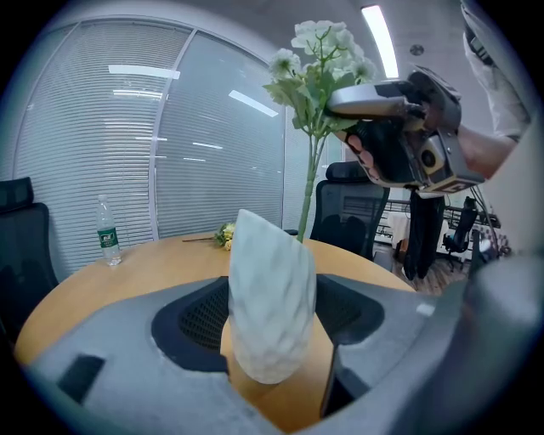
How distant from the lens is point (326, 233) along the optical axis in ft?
2.843

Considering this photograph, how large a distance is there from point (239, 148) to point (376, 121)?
38.91 inches

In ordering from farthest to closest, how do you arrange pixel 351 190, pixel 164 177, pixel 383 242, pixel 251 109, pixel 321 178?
pixel 383 242
pixel 321 178
pixel 251 109
pixel 351 190
pixel 164 177

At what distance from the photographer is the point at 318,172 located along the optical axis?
5.948ft

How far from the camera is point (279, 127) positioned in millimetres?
1172

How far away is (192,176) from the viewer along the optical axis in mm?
710

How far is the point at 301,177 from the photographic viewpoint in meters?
1.533

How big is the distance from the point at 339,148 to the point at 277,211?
2.453 m

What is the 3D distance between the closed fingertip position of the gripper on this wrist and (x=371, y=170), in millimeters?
154

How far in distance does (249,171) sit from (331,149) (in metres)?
1.967

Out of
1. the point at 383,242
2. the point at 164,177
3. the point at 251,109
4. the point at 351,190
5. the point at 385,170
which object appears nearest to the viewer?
the point at 385,170

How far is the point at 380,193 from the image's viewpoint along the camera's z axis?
637mm

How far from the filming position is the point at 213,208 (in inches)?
32.95

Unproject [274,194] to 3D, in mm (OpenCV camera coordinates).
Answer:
(21, -197, 1244)

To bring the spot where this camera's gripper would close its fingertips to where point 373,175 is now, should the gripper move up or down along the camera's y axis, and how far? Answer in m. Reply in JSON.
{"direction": "up", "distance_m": 0.102}

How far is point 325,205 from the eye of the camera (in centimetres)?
92.3

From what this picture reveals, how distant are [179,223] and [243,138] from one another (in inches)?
30.67

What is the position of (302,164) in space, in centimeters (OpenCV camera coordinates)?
(36.6, -63.2, 151.3)

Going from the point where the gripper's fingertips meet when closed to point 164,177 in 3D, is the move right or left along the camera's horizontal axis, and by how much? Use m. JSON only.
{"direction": "left", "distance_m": 0.631}

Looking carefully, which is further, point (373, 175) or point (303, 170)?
point (303, 170)

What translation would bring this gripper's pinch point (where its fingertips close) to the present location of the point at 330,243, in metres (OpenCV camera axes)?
(0.389, 0.144, 0.722)

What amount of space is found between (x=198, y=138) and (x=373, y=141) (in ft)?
3.053

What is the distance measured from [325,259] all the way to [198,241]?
20.19 inches

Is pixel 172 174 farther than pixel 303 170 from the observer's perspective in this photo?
No

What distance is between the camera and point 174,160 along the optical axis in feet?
2.024

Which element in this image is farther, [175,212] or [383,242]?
[383,242]

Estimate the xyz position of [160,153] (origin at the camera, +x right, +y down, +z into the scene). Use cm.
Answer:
(-64.4, -35.4, 55.1)
